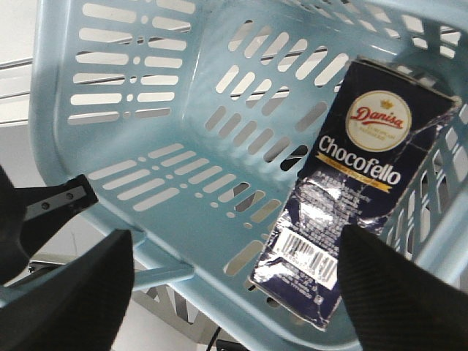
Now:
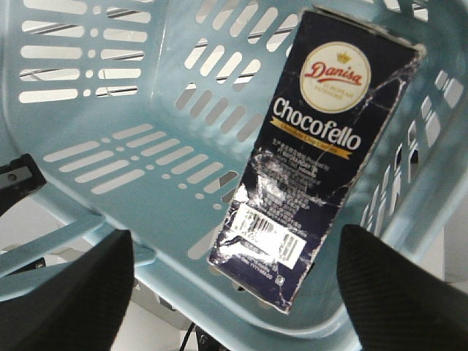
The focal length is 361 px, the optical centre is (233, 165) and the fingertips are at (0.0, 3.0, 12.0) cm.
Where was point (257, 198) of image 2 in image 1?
[300, 223]
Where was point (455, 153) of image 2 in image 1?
out of view
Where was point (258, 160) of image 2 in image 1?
[302, 189]
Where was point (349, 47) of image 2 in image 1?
[392, 95]
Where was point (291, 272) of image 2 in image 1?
[330, 292]
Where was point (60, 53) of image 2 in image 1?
[106, 79]
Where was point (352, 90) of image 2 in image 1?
[394, 133]
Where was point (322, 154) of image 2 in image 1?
[365, 187]
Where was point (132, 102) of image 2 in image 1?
[165, 123]
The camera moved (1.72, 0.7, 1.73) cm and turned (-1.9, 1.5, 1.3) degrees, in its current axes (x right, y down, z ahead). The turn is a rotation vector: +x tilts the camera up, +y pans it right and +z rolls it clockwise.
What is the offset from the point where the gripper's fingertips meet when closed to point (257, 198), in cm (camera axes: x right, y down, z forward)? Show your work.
Same point in image 1: (300, 223)
Lens distortion: small
Corrected for the turn = (300, 223) rotated by (1.9, -1.5, -1.3) degrees = (291, 209)
Disparity in x = 291 - 257 = 34 px
Pixels from centre = 291 - 233 = 58 px
Depth = (focal length * move right - pixels from centre * move ahead) / disparity = (361 * 1.72 - 58 * 1.73) / 34 = (620.92 - 100.34) / 34 = 520.58 / 34 = 15.3 cm
Right of the camera = (x - centre x) * depth / focal length = (257 - 233) * 15.3 / 361 = 1.0 cm
Down from the camera = (y - centre y) * depth / focal length = (198 - 165) * 15.3 / 361 = 1.4 cm
From the fingertips = (right, down, depth) - fingertips = (1.0, 1.4, 15.3) - (0.0, 3.0, 12.0) = (1.0, -1.6, 3.3) cm
Would closing now pinch that exact spot? no
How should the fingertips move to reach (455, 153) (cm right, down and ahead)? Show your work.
Same point in image 1: out of view, so can't triangulate
Estimated depth: about 12.6 cm
Right of the camera = (x - centre x) * depth / focal length = (455 - 233) * 12.6 / 361 = 7.7 cm
Down from the camera = (y - centre y) * depth / focal length = (153 - 165) * 12.6 / 361 = -0.4 cm
From the fingertips = (right, down, depth) - fingertips = (7.7, -0.4, 12.6) - (0.0, 3.0, 12.0) = (7.7, -3.4, 0.6) cm
Would closing now pinch that exact spot? no
